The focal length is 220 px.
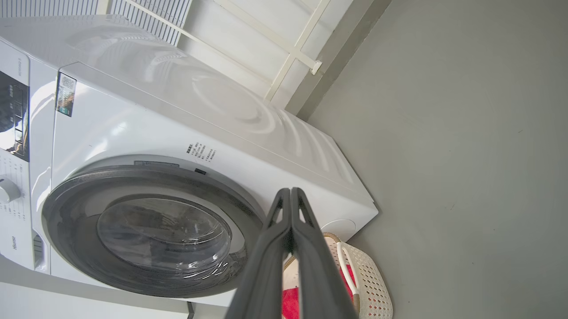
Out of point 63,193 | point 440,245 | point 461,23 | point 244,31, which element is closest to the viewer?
point 63,193

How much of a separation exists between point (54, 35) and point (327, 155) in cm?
65.4

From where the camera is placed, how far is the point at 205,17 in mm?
1121

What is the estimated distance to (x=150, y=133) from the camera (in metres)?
0.372

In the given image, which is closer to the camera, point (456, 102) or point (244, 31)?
point (456, 102)

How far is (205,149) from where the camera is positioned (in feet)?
1.315

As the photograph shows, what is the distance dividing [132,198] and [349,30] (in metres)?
1.172

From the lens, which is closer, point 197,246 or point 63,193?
point 63,193

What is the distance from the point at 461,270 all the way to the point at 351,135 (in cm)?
58.4

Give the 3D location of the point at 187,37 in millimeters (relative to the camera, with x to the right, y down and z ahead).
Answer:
(-511, -745, 1155)

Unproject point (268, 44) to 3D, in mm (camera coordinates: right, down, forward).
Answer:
(-81, -738, 1215)

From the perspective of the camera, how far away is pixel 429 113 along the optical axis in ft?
1.931

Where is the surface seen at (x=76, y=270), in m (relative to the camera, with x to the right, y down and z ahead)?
(-0.529, 0.241, 0.543)

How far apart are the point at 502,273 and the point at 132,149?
663 millimetres

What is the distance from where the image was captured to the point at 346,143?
875mm

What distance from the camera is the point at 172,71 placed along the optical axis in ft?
1.714

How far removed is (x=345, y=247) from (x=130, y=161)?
1.485 feet

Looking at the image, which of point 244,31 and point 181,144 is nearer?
point 181,144

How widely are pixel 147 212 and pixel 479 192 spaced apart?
70.6 cm

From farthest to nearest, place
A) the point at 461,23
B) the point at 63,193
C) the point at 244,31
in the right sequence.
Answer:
the point at 244,31 > the point at 461,23 > the point at 63,193

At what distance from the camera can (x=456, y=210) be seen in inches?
17.45

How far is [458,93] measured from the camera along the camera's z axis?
1.751 ft

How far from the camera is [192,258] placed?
61.6cm
